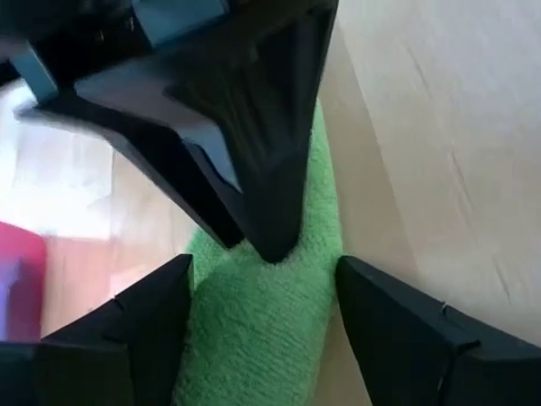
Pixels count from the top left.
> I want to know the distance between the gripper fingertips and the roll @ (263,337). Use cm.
2.2 cm
